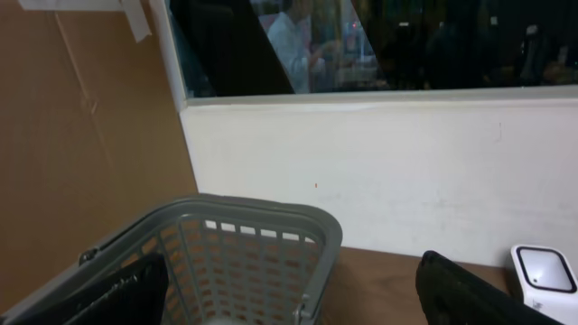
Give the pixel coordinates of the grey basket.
(263,244)
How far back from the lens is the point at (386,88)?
0.63 m
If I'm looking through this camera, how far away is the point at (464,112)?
0.54 m
